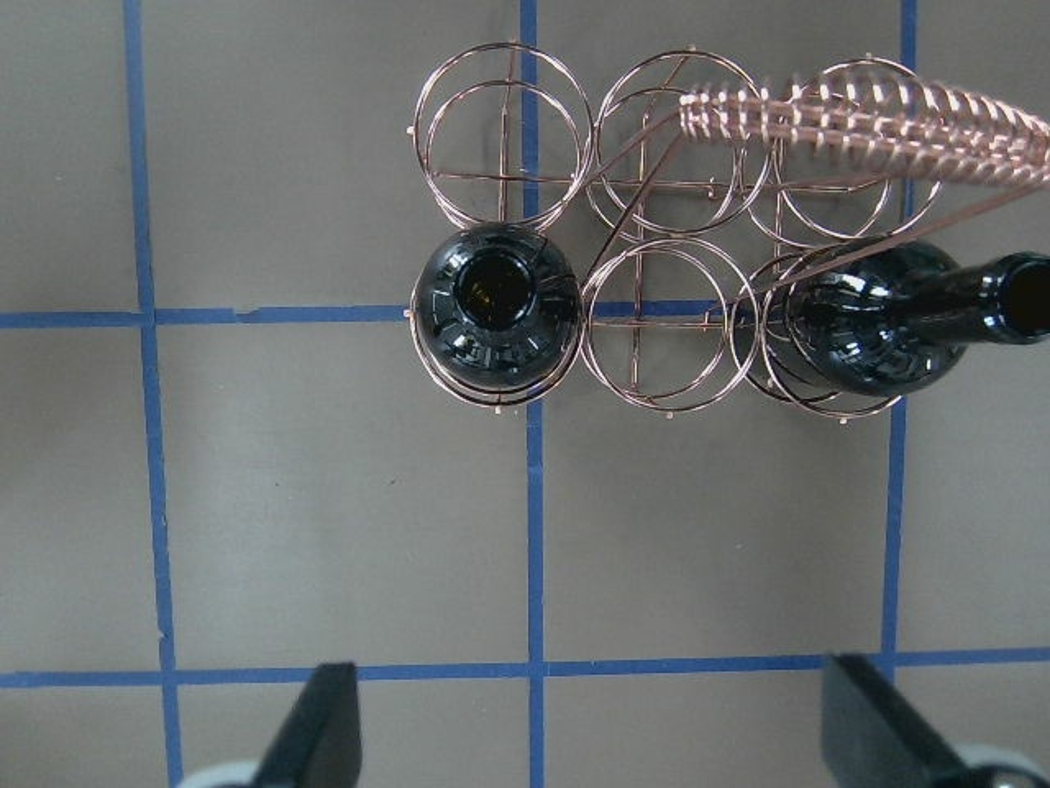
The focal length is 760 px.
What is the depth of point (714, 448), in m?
0.495
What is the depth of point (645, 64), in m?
0.391
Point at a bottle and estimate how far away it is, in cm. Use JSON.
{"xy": [497, 319], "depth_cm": 23.1}
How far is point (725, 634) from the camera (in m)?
0.508
